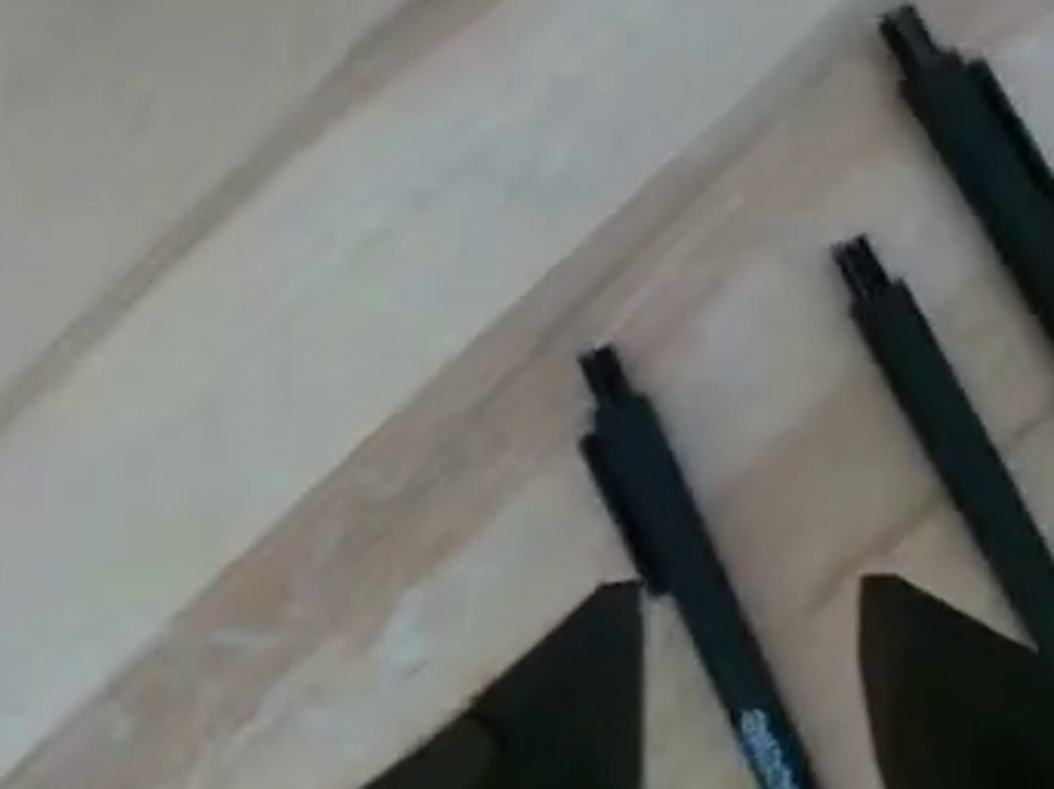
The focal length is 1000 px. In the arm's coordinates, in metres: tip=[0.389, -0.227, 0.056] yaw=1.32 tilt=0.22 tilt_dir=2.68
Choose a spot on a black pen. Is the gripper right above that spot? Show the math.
Black pen: at (956, 97)
Going straight down, the gripper lands at: (699, 506)
Error right in the picture ≈ 0.041 m
Error up in the picture ≈ 0.065 m
Picture right, in the arm's axes = (cos(yaw), sin(yaw)) = (cos(1.32), sin(1.32)) = (0.248, 0.969)
Picture up, in the arm's axes = (-sin(yaw), cos(yaw)) = (-0.969, 0.248)
Move = error right · picture right + error up · picture up = 0.041 · (0.248, 0.969) + 0.065 · (-0.969, 0.248) = (-0.053, 0.056) m
Goal = tip + move = (0.389, -0.227) + (-0.053, 0.056) = (0.336, -0.171) m
Length of the move = √((-0.053)² + 0.056²) = 0.077 m
Lined up (within 0.02 m)? 0.077 ≥ 0.02, so no
